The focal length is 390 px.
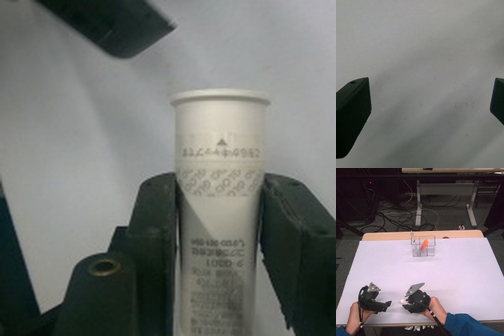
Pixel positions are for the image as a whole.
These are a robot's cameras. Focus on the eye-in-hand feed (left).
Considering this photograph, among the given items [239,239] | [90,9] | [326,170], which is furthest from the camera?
[326,170]

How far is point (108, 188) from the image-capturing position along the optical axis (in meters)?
0.154

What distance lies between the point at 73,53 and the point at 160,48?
42 millimetres

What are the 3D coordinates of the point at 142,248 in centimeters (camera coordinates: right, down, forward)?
(-0.5, 1.5, 7.2)

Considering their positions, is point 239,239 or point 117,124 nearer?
point 239,239

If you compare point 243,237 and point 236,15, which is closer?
point 243,237

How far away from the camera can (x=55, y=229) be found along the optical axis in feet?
0.491

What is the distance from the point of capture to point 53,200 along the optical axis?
6.11 inches

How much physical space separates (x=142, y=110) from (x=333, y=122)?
7.8cm

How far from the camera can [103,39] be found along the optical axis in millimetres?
128

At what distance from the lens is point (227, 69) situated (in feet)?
0.554

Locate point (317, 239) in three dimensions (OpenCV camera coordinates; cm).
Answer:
(2.7, 1.3, 6.8)

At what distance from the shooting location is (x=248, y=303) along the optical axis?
85 millimetres

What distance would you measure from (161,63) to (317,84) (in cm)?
6.8

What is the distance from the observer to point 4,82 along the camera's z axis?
0.187 metres

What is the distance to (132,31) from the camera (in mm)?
124

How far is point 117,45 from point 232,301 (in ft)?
0.294
